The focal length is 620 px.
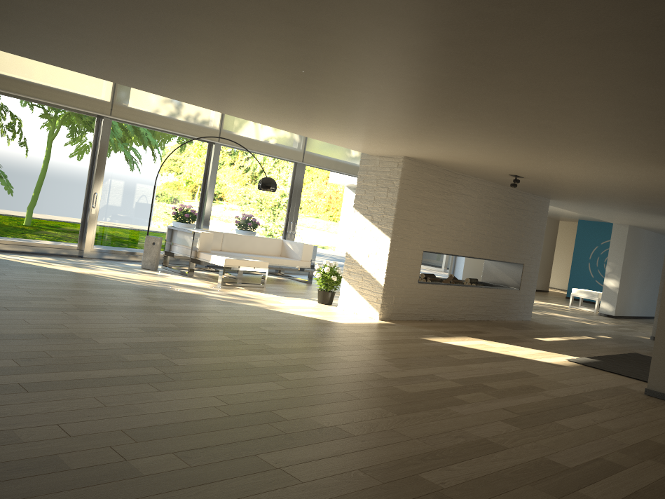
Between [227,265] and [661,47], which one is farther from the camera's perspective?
[227,265]

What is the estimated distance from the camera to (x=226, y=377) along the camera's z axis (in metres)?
3.84

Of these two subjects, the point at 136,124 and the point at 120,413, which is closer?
the point at 120,413

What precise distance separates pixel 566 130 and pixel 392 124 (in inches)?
56.7

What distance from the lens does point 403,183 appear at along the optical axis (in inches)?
289

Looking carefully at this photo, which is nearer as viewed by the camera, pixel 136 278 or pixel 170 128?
pixel 136 278

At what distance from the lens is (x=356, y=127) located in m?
5.75

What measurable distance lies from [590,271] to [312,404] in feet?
49.2

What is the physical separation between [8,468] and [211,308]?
4124 millimetres

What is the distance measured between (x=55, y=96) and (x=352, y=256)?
4.56 meters

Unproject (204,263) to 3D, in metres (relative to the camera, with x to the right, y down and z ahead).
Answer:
(-1.79, 0.20, 8.64)

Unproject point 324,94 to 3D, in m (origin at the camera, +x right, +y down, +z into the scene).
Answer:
(-0.06, -1.12, 4.47)

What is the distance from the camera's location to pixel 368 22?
278 cm

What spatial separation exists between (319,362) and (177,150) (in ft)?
20.3

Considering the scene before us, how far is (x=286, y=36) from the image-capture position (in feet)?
10.4

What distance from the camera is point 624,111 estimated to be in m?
3.70

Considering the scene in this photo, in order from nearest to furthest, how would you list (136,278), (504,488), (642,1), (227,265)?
(642,1) < (504,488) < (136,278) < (227,265)

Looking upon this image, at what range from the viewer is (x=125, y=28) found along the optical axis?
3.48 m

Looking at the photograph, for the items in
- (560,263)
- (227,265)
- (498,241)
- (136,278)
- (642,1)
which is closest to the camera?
(642,1)

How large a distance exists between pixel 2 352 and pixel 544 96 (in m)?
3.49

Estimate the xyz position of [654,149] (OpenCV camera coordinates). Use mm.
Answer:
(2419, -752, 4697)

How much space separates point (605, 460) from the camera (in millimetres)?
3390

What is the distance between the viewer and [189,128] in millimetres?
9755
